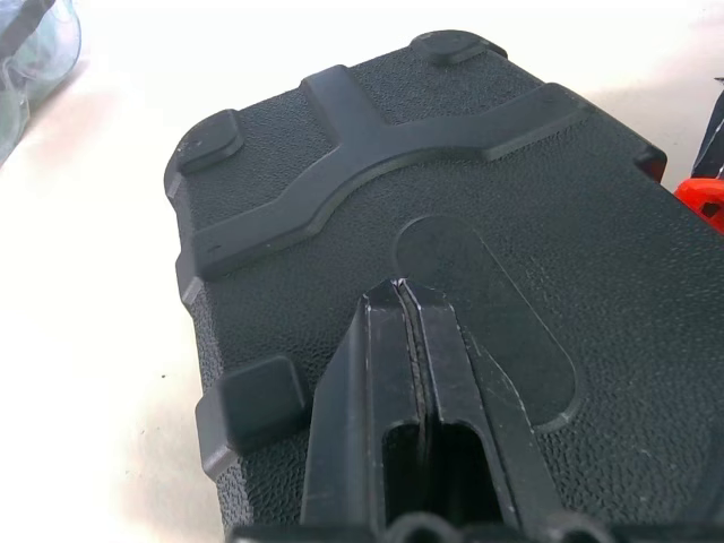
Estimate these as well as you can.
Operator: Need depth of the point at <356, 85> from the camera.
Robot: 0.141 metres.
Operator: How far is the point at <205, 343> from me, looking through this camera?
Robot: 0.109 metres.
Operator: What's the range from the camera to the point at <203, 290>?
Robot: 0.114 metres.
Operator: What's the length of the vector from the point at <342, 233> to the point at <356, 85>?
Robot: 0.057 metres.
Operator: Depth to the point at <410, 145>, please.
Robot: 0.121 metres.
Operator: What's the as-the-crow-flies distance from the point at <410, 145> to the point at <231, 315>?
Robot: 0.065 metres.
